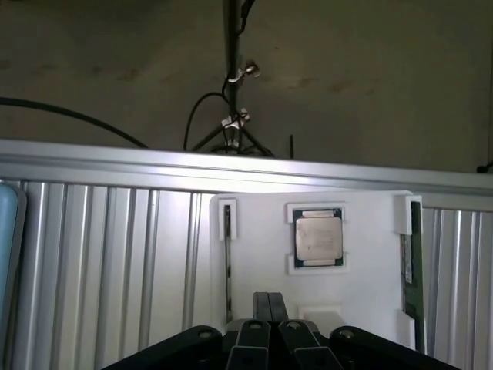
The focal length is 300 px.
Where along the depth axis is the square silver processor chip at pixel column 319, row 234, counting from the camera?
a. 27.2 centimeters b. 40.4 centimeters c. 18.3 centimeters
a

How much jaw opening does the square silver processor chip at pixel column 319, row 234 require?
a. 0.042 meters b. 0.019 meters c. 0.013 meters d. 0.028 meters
a

